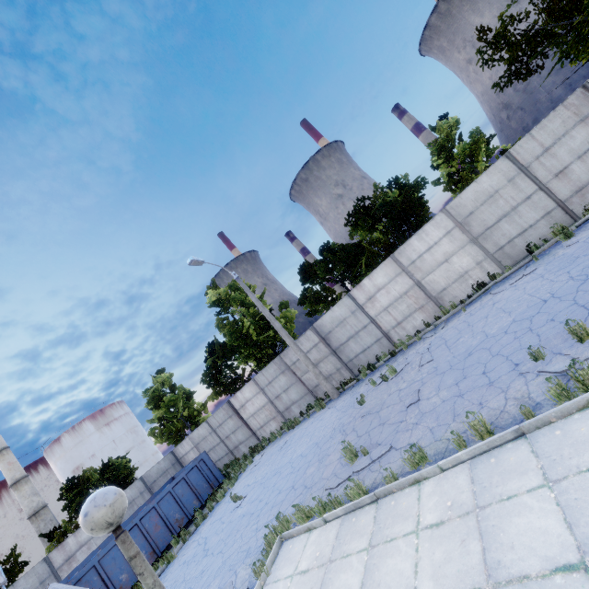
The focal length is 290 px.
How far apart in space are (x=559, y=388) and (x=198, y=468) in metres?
18.6

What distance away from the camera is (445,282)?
531 inches

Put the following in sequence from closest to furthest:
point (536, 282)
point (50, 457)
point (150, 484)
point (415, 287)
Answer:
point (536, 282) → point (415, 287) → point (150, 484) → point (50, 457)

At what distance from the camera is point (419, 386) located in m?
9.02

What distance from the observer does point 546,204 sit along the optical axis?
452 inches

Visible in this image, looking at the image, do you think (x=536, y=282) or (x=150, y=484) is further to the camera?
(x=150, y=484)

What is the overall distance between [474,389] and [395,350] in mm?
7537

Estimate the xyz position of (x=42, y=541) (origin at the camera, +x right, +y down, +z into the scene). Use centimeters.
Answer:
(-3157, 3099, 3694)

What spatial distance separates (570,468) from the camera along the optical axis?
3639 mm

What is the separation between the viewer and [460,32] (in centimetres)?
7212

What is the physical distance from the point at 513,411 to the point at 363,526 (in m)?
3.44

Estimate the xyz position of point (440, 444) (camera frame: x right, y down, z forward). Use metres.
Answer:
(2.93, 3.01, 5.92)

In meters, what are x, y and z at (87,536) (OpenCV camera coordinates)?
(-12.47, 14.59, 17.78)

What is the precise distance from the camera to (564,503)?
3.36 m

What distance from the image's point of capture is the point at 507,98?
7088cm

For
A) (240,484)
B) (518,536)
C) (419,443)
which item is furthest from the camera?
(240,484)

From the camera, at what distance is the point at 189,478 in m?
16.9

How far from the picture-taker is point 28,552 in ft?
194

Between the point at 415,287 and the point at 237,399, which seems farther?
the point at 237,399

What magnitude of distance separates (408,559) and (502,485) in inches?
67.6

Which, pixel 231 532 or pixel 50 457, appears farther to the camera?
pixel 50 457

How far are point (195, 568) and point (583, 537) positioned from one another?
11535 millimetres

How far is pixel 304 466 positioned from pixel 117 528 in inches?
373
